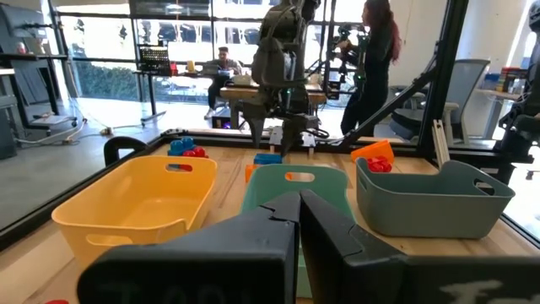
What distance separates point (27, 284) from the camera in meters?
0.298

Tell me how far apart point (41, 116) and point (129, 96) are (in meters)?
1.097

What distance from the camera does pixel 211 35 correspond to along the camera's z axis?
3754 millimetres

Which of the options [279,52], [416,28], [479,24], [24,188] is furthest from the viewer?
[416,28]

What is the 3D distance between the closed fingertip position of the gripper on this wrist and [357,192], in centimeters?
40.5

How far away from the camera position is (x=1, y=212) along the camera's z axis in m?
1.869

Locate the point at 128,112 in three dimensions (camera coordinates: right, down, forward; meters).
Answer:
(-2.130, -0.615, 4.013)

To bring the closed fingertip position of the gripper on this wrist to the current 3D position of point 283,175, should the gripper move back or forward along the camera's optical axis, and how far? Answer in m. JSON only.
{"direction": "forward", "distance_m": 0.340}

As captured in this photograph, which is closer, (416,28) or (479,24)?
(479,24)

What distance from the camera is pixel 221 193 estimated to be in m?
0.518

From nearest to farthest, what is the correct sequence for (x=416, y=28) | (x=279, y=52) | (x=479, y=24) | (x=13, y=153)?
(x=279, y=52) → (x=13, y=153) → (x=479, y=24) → (x=416, y=28)

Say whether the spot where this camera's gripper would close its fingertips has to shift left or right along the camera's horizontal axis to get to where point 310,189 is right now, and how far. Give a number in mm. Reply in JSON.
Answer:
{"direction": "right", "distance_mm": 51}

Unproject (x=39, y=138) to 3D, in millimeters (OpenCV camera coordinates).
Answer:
(-2817, -196, 3256)

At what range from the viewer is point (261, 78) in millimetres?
475

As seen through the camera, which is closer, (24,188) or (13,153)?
(24,188)

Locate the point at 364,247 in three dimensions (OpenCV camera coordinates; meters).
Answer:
(0.021, 0.021, 0.061)

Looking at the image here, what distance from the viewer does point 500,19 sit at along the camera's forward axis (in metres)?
3.381

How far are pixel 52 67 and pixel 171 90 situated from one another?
4.799 feet

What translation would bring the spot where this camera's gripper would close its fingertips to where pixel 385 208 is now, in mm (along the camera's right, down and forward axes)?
(151, 58, 280)

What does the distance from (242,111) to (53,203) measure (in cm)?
37.0

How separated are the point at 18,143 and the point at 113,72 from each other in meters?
1.528

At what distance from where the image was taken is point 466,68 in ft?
8.649

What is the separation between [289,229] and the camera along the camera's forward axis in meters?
0.070

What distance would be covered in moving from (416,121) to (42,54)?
168.97 inches

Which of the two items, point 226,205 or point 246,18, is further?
point 246,18

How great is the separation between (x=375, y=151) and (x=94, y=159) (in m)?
3.022

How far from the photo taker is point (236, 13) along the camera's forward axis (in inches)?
143.36
